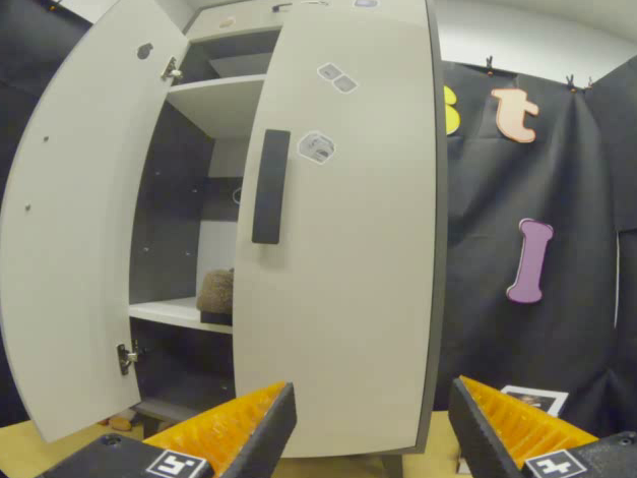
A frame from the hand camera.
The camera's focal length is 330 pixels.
Question: Camera-to-point at (470, 319) range? Answer in inches.
Answer: 34.0 inches.

Question: Where in the image do you see a cabinet, and how far from the camera (in inches)?
Answer: (335, 218), 16.1 inches

Question: How much distance lies between the hinges seen at (126, 356) and the point at (594, 403), point to point? Answer in inches.
Answer: 51.7 inches.

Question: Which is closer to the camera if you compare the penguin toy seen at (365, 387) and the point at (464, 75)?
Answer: Not in frame.

